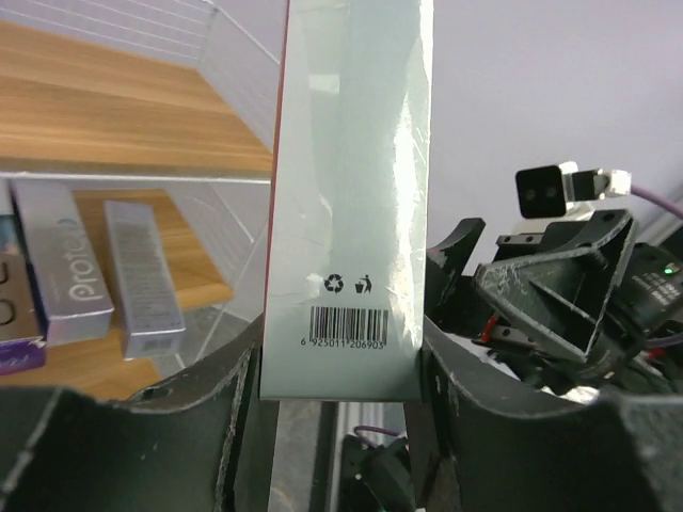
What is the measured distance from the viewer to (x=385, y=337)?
10.6 centimetres

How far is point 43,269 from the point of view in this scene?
330 mm

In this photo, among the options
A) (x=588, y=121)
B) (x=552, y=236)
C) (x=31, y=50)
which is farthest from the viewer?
(x=588, y=121)

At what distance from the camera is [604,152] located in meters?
0.617

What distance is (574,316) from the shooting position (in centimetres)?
23.7

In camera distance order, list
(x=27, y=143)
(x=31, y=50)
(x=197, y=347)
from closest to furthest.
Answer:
(x=27, y=143), (x=31, y=50), (x=197, y=347)

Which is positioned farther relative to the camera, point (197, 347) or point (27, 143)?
point (197, 347)

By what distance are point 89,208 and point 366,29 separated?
0.412 meters

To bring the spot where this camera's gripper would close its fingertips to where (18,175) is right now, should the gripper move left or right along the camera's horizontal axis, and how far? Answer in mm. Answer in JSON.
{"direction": "left", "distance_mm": 184}

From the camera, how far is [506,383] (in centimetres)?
8.3

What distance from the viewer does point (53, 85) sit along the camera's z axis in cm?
29.7

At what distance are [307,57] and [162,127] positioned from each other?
262mm

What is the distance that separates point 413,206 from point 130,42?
0.597m

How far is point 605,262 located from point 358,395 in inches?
9.20

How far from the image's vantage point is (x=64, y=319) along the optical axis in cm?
31.2

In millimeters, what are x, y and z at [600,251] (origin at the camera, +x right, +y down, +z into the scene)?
(153, -4, 252)

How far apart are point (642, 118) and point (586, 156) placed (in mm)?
84

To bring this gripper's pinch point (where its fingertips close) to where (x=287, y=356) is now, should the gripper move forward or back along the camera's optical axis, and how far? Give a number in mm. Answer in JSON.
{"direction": "back", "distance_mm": 45}

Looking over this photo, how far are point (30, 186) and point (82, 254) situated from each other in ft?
0.315

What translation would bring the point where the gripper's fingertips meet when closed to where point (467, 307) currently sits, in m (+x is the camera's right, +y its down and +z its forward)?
(0.092, 0.019, 0.166)

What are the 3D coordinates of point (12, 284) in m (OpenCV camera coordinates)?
(-0.249, 0.020, 0.307)

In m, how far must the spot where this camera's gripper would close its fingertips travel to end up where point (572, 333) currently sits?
0.160

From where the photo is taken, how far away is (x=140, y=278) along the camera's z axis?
14.55 inches

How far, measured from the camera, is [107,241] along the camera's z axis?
0.389 metres

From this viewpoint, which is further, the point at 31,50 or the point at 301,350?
the point at 31,50

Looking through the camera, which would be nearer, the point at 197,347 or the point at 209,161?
the point at 209,161

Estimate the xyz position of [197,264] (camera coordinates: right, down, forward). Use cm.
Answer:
(-16.8, 0.8, 46.8)
